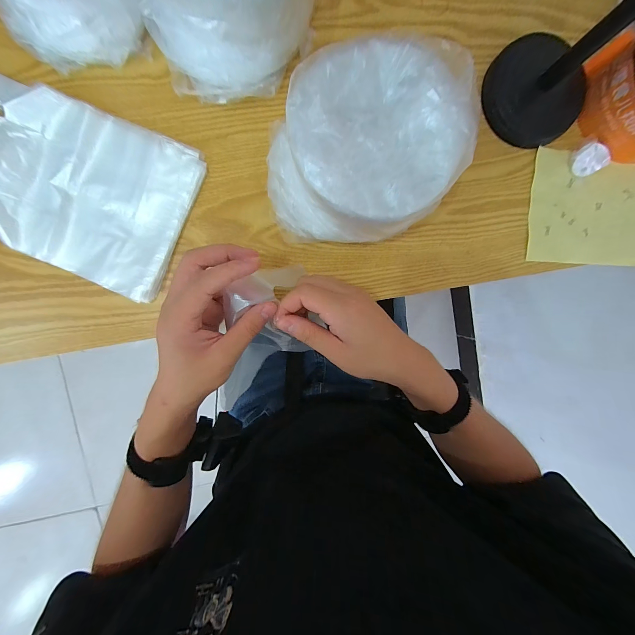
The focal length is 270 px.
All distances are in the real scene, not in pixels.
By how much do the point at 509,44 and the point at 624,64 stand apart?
113 mm

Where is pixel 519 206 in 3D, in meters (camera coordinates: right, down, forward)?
(0.241, -0.133, 0.323)

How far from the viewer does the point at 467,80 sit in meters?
0.20

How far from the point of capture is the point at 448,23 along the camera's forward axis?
0.30 metres

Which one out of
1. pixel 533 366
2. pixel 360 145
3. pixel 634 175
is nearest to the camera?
pixel 360 145

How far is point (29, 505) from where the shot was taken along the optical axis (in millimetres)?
1310

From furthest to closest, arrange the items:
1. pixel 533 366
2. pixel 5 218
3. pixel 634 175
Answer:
pixel 533 366 → pixel 634 175 → pixel 5 218

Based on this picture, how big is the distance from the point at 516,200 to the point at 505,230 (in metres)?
0.04

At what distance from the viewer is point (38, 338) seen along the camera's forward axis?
0.29 m

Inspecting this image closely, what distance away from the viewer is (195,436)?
289 mm

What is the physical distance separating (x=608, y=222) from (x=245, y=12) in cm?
44.8

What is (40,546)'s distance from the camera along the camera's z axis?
1356 millimetres

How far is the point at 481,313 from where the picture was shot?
101.9 centimetres

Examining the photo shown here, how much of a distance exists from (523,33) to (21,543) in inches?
93.76

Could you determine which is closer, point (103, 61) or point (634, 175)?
point (103, 61)

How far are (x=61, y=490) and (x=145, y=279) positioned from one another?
6.062 ft

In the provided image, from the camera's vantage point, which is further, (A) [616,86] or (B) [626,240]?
(B) [626,240]

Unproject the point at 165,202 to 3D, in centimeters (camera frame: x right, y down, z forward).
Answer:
(-15.6, -11.7, 27.7)

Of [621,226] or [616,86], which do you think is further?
[621,226]

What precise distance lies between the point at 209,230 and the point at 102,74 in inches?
7.23

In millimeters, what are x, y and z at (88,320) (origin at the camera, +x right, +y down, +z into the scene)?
(-245, 3, 289)

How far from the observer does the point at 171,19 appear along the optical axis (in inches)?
9.09

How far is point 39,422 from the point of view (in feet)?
4.25
